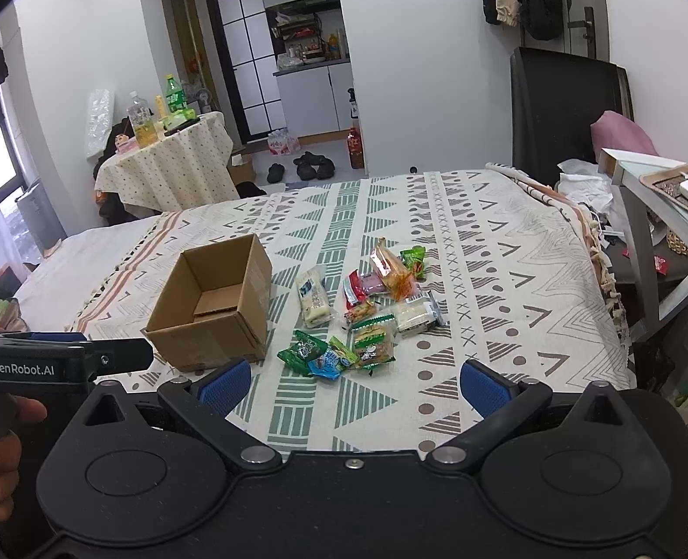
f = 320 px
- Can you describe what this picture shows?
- A black gripper with blue pads faces a surface covered with a patterned cloth in a home, where colourful packets lie beside an empty-looking cardboard box.
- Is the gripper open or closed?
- The gripper is open, with a wide gap between its two blue pads.
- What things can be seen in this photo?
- There is an open cardboard box, a group of packaged snacks, a patterned cloth, a black chair, a small table with bottles on it, some dark shoes and a red fire extinguisher.
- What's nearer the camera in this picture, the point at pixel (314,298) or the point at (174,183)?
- The point at pixel (314,298).
